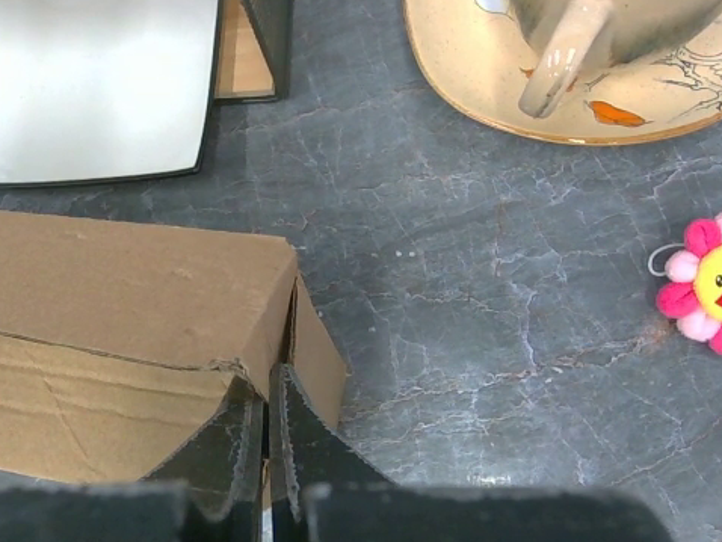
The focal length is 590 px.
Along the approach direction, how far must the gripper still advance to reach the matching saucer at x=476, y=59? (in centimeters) 23.2
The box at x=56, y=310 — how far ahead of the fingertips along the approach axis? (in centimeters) 1.2
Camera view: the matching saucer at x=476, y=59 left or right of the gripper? right
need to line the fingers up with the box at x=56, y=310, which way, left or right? left
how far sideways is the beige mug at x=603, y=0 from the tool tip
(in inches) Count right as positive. +5.5
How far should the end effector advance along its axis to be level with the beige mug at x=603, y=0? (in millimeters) 170
